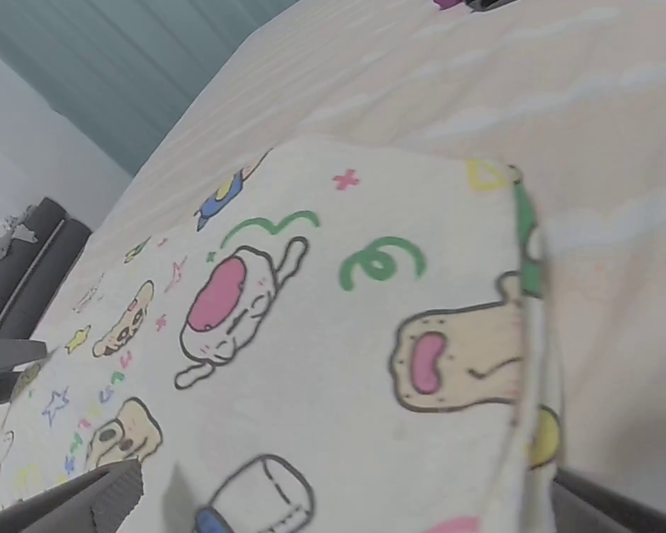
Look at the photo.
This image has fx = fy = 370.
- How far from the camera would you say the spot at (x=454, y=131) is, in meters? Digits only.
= 0.165
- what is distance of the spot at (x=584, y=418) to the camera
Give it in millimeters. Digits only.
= 71
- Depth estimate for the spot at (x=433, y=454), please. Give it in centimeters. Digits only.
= 6.6
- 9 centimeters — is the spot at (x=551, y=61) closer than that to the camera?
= Nope
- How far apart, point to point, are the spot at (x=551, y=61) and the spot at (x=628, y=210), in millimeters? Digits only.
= 109
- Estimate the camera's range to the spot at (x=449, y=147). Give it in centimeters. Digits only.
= 15.9
